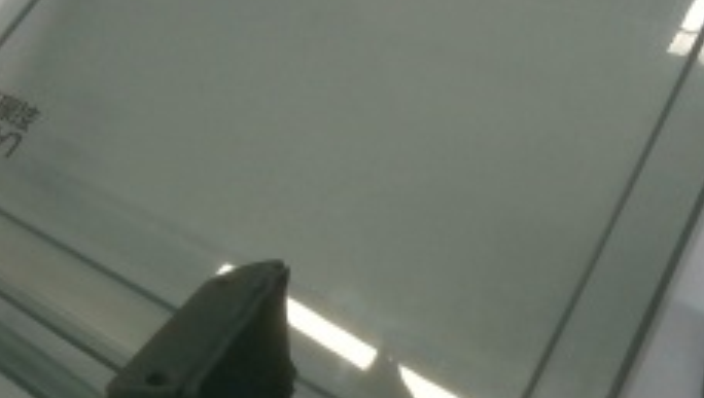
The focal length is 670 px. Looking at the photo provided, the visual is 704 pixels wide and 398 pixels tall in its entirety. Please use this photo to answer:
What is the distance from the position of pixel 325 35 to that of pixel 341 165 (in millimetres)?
35

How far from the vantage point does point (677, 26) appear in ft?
0.418

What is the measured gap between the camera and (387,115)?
0.485 feet

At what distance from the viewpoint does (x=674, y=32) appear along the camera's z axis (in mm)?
127

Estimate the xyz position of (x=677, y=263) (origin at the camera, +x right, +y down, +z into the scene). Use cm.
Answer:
(5.7, 1.1, 11.1)

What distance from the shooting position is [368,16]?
160 mm

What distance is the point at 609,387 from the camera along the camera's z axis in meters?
0.108

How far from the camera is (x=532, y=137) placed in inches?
5.18

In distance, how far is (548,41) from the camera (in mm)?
138

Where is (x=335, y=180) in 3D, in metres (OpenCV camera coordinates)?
(-0.003, -0.004, 0.147)

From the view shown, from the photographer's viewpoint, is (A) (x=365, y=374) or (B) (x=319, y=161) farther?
(B) (x=319, y=161)

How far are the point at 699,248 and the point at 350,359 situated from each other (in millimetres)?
66

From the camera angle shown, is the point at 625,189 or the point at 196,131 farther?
the point at 196,131

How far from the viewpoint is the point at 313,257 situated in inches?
5.47

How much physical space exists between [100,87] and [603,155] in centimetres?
12.6

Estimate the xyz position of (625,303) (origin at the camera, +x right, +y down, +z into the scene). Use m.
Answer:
(0.048, 0.018, 0.112)

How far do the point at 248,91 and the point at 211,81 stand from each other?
11 mm

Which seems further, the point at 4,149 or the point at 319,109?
the point at 4,149

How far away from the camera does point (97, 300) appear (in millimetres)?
147

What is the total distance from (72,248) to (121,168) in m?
0.022

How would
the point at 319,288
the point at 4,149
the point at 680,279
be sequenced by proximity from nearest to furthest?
1. the point at 680,279
2. the point at 319,288
3. the point at 4,149

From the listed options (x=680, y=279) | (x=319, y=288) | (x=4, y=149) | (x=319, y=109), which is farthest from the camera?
(x=4, y=149)

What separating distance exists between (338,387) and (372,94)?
0.066m
